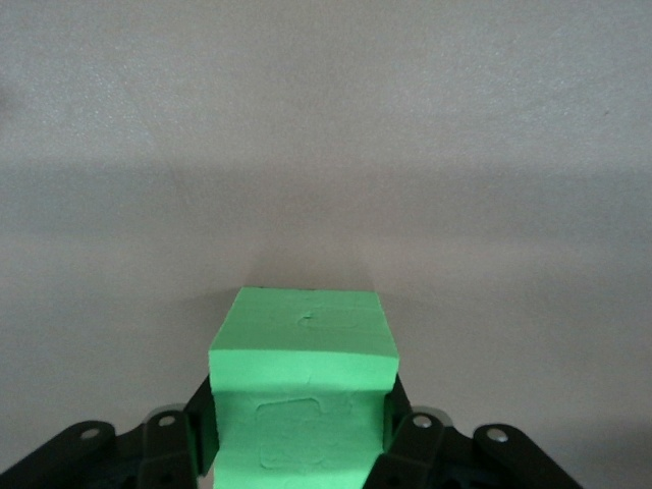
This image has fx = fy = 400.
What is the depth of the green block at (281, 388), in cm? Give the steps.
Physical span ≈ 5.9 cm
Edges: (212, 388), (391, 388)
Span in pixels = 391 − 212 = 179 px
Depth = focal length × physical span / span in pixels = 400 × 5.9 / 179 = 13.2 cm
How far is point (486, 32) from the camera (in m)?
0.153
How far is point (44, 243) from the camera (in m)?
0.174
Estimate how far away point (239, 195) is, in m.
0.169
